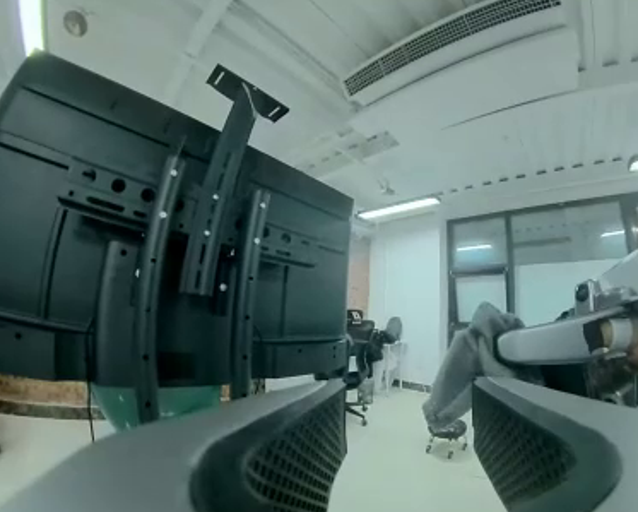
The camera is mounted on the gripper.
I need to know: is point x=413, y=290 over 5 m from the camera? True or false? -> False.
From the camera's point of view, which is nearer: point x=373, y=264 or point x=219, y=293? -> Point x=219, y=293.
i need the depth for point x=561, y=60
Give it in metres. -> 0.81 m.
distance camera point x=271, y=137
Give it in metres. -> 2.74 m.
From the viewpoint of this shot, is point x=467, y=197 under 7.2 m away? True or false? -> True.
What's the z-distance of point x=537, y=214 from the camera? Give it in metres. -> 2.75 m.
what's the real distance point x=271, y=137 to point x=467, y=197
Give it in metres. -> 2.79 m.
